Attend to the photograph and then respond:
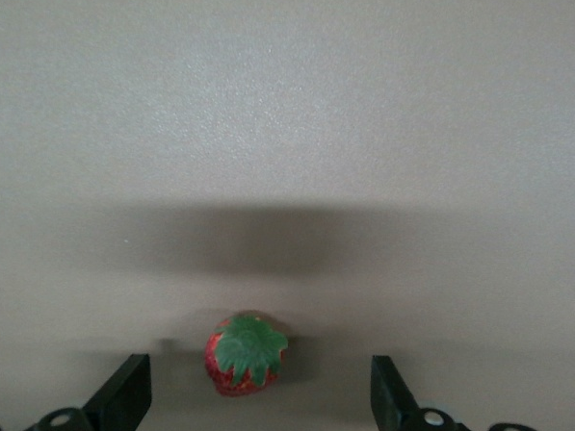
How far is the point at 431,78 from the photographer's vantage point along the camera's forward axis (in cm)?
15.4

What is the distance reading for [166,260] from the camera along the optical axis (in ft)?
0.518

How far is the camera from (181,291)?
16.0 cm

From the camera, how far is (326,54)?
0.151 m

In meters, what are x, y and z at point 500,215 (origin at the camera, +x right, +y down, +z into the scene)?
(0.093, 0.000, 0.162)

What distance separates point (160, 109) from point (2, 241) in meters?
0.087

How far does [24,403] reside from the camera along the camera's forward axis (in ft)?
0.534

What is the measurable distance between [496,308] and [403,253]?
0.051m

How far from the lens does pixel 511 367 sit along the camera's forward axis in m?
0.172

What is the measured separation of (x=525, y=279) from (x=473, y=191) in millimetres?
48

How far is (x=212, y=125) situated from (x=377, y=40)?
2.94 inches

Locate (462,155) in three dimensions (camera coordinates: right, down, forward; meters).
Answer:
(0.074, -0.025, 0.158)

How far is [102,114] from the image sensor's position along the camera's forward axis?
0.150 metres

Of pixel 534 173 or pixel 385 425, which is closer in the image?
pixel 385 425

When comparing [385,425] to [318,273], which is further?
[318,273]

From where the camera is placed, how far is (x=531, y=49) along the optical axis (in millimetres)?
154

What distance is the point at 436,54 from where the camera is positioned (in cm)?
15.3

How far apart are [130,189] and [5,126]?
5.5 cm

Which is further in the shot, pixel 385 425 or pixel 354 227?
pixel 354 227

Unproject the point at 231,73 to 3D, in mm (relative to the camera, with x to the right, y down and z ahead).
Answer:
(-22, -57, 150)

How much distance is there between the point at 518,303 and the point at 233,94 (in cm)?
15.5
